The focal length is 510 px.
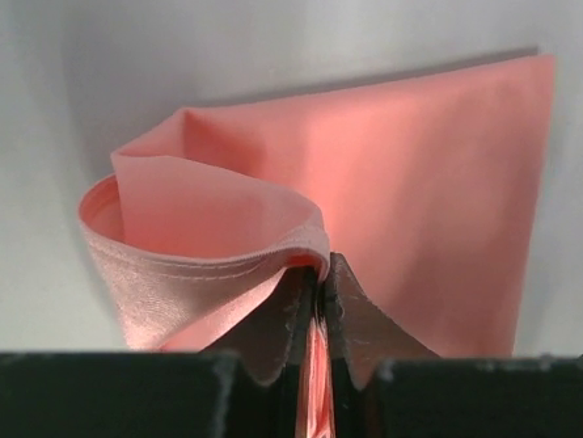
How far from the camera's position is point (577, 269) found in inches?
11.08

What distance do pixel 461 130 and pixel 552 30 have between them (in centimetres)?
5.2

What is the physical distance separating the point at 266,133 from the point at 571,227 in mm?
183

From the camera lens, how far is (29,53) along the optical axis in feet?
0.45

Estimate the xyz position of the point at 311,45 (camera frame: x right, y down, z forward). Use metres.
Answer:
(0.006, -0.055, 0.161)

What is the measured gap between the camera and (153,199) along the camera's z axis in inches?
5.60

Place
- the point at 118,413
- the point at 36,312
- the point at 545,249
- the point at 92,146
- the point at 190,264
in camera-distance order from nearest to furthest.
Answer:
the point at 118,413
the point at 190,264
the point at 92,146
the point at 36,312
the point at 545,249

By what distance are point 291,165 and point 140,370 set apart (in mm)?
146

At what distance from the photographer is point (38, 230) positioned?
16.2cm

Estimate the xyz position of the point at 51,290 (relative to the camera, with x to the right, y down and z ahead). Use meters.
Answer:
(-0.079, 0.023, 0.175)

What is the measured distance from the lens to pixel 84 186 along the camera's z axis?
0.16m

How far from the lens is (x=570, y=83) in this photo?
8.12 inches

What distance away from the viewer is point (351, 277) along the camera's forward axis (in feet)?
0.41

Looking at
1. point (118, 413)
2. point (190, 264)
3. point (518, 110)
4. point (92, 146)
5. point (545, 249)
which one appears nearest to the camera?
point (118, 413)

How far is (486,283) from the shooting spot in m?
0.25

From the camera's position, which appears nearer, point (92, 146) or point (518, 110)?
point (92, 146)

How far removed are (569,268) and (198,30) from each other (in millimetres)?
239

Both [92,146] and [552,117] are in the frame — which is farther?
[552,117]

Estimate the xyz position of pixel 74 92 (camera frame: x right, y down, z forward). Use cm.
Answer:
(-6.0, -3.5, 14.5)

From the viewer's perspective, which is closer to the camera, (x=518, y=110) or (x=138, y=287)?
(x=138, y=287)

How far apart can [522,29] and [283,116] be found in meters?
0.10

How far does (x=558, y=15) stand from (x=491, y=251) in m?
0.11

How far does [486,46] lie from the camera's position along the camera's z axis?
18.3cm
